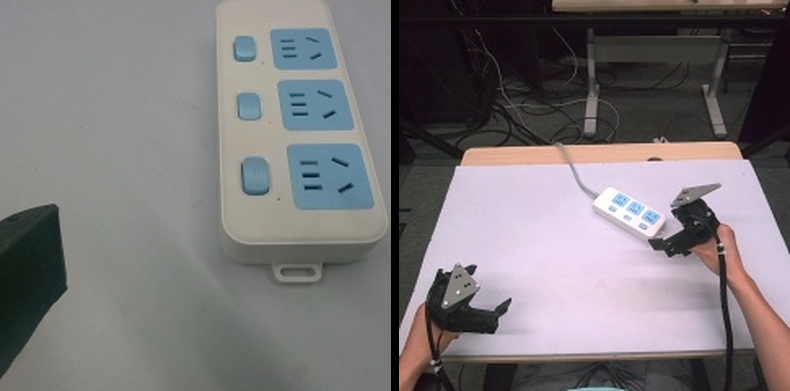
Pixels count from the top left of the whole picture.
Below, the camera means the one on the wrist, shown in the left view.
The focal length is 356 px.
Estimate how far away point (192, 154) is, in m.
0.201
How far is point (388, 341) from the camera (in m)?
0.150
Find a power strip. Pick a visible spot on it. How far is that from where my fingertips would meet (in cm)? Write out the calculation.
Where the fingertips would meet: at (231, 215), depth ≈ 11.2 cm
Power strip: at (298, 137), depth ≈ 16.8 cm
Forward = object depth − fingertip depth = 16.8 − 11.2 = 5.6 cm
Right of the fingertips ≈ 3.7 cm
Down from the fingertips ≈ -3.4 cm
Total distance = √(forward² + right² + down²) = √(5.6² + 3.7² + (-3.4)²) = 7.5 cm
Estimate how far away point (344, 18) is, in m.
0.255
